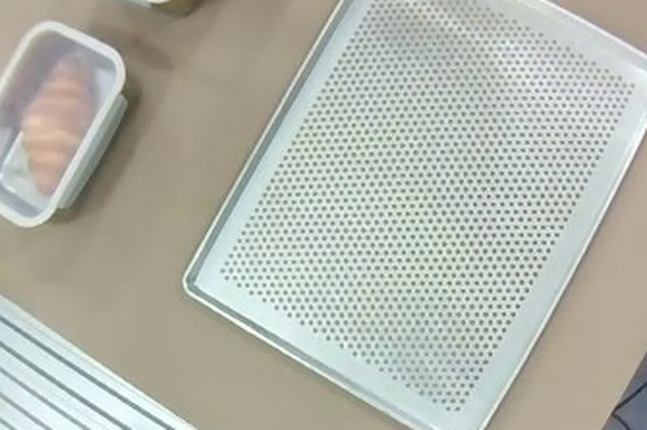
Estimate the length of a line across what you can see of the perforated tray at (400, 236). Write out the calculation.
True size: about 30.9 cm
Edges: (281, 102), (573, 267)
Size in pixels = sqrt((573 - 281)^2 + (267 - 102)^2) = 335 px
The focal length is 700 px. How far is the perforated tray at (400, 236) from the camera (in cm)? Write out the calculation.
Distance = focal length * true size / size in pixels = 700 * 30.9 / 335 = 64.6 cm
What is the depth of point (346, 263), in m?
0.631
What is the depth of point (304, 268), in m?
0.640
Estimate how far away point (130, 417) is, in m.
0.823
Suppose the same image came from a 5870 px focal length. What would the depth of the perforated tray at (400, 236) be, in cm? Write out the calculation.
Distance = focal length * true size / size in pixels = 5870 * 30.9 / 335 = 541.4 cm
